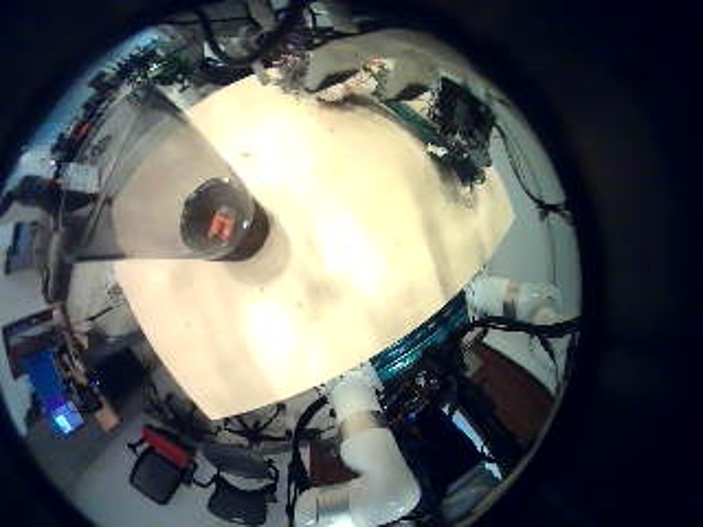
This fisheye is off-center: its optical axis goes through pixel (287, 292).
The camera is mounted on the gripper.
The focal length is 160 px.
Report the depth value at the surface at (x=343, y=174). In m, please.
0.245m.

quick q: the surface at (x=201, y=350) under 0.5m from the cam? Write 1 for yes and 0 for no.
1

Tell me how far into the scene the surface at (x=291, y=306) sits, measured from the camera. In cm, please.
29.2cm.

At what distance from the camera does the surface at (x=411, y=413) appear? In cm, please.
38.1cm.

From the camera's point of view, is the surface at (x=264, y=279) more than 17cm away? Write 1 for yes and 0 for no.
1

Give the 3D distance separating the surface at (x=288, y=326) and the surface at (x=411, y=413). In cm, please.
55.4cm.

